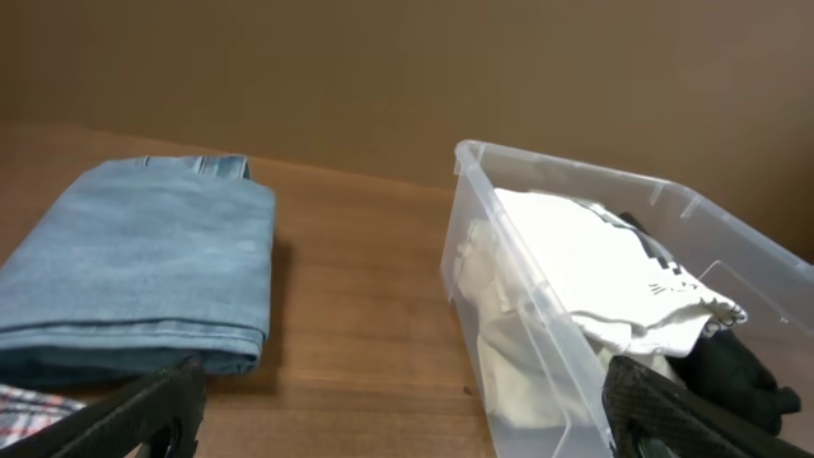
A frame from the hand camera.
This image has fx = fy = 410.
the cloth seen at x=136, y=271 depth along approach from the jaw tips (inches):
7
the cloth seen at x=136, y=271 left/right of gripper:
left
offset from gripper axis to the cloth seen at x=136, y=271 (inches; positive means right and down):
-7, 3
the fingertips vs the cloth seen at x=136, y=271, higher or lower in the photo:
lower
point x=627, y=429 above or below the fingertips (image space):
below
